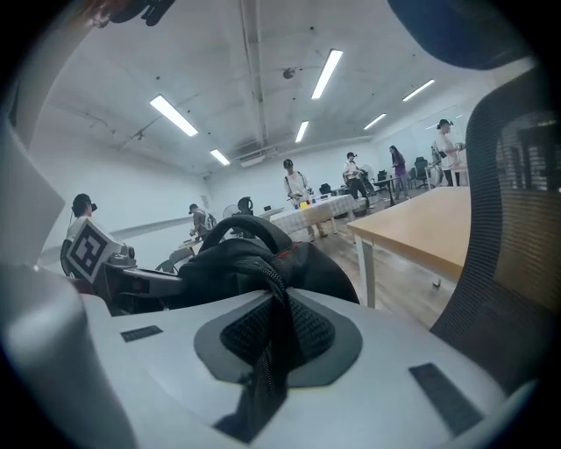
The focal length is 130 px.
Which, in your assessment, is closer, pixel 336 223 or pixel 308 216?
pixel 308 216

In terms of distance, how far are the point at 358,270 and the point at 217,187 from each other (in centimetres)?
556.6

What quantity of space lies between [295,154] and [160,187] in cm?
482.2

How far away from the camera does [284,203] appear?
5.302m

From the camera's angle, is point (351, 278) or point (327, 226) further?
point (327, 226)

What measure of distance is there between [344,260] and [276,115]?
440.6 centimetres

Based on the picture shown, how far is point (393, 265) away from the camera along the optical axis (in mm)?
1140

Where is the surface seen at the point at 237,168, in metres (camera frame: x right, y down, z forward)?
(-1.741, -2.262, 5.077)

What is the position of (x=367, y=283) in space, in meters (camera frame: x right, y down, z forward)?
(0.433, 0.297, 0.560)

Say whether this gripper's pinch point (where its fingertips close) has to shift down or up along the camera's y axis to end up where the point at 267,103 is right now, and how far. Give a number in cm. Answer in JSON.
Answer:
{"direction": "up", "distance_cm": 328.1}

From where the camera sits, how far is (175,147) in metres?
2.704

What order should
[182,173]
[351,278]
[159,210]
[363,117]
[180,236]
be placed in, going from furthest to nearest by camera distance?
[363,117] → [182,173] → [180,236] → [159,210] → [351,278]

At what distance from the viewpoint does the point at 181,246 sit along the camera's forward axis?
2901mm

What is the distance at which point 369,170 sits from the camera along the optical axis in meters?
5.050

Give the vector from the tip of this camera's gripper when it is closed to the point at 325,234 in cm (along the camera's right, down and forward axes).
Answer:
(95.1, 16.8, 259.0)

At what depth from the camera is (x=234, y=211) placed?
4800 millimetres

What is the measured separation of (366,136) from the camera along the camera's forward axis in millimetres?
4729

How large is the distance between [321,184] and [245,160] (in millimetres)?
3186

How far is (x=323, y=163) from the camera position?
16.977 feet

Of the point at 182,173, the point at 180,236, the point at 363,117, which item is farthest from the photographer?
the point at 363,117

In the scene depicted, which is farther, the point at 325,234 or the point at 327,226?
the point at 327,226

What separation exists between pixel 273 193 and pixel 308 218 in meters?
3.730

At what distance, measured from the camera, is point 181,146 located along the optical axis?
279.3 cm

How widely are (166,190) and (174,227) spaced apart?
40.13 inches

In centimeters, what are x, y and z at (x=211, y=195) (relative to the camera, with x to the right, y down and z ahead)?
(-289.6, -121.8, 516.7)

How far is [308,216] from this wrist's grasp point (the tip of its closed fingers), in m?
1.701

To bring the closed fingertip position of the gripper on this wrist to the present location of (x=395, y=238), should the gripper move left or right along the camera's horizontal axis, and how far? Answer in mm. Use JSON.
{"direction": "right", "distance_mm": 334}
